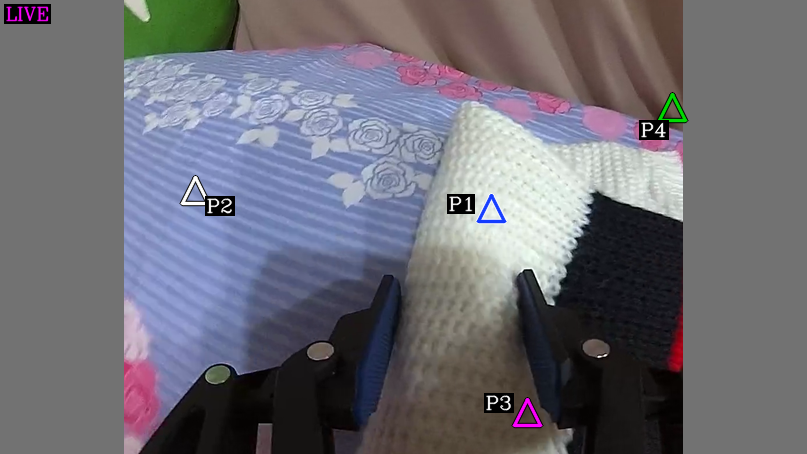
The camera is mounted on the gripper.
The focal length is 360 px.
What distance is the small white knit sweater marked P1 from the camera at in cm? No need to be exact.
approx. 12 centimeters
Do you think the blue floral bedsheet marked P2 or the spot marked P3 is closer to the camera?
the spot marked P3
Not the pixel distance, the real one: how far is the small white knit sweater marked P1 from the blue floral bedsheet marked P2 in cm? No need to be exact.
approx. 13 centimeters
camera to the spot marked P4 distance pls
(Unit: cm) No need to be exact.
approx. 21 centimeters
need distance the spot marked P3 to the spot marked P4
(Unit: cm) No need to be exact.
approx. 25 centimeters
